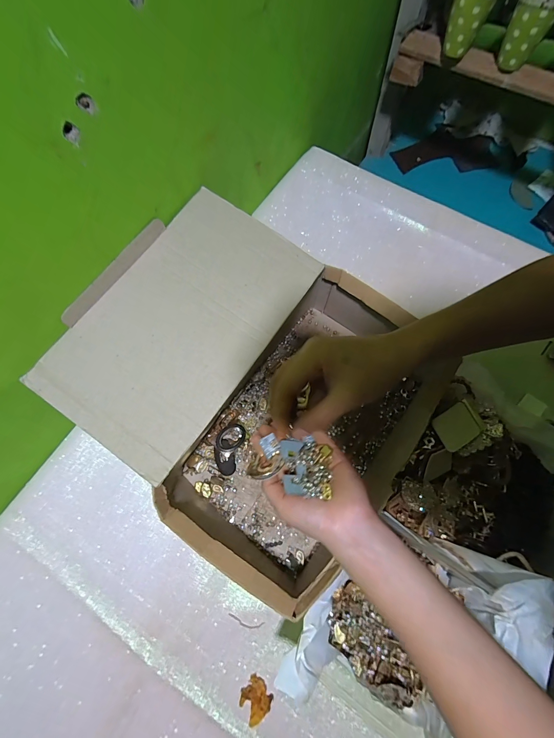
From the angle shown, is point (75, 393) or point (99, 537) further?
point (99, 537)

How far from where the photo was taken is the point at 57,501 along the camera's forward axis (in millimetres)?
411

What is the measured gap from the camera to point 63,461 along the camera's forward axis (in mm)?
424

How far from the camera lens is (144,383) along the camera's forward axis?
0.343 m

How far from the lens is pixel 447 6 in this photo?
0.533 meters

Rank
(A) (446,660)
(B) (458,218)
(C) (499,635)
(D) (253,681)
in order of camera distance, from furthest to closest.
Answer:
(B) (458,218), (D) (253,681), (C) (499,635), (A) (446,660)

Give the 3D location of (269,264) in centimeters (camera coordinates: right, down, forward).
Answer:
(-0.9, -12.9, 38.0)

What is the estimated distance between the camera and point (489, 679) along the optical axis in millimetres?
210

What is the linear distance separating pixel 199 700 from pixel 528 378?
0.571 meters

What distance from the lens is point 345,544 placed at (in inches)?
10.11

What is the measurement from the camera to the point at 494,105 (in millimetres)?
724

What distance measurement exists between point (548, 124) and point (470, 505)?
0.892 meters

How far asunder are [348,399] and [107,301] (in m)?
0.298

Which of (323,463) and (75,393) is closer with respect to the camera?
(323,463)

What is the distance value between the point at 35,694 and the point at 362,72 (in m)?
1.098

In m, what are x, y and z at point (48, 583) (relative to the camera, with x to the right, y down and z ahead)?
(-0.283, 0.266, 0.384)

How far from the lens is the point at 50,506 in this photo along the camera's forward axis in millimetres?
410

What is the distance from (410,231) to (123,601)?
667mm

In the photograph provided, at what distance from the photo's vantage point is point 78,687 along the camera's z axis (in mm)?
349

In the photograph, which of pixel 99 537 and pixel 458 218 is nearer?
pixel 99 537

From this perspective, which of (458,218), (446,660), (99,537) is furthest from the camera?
(458,218)

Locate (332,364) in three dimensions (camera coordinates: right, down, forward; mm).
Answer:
(41, -4, 232)

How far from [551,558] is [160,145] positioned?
62.3 cm
